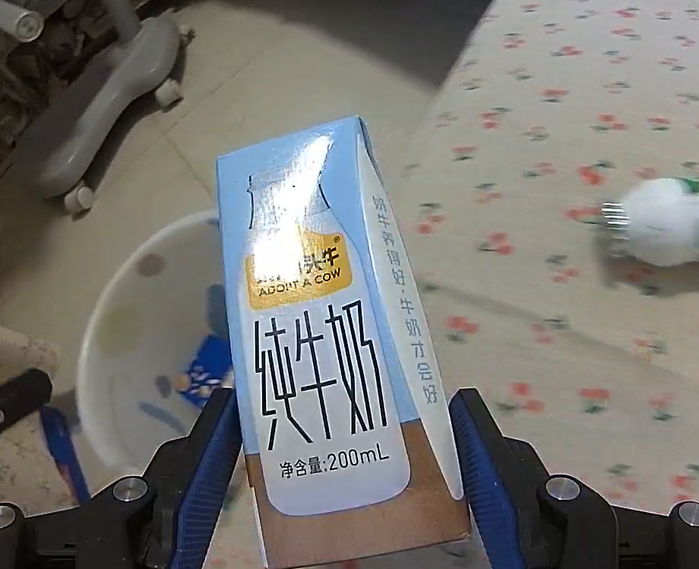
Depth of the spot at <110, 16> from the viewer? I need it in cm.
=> 94.5 centimetres
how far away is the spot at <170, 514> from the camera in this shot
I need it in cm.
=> 6.8 centimetres
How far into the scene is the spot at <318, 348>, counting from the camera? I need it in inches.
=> 4.2 inches
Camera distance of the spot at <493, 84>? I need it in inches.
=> 10.5 inches
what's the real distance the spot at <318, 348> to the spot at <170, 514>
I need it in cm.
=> 5.1 centimetres
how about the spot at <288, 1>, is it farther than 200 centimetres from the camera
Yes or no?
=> No
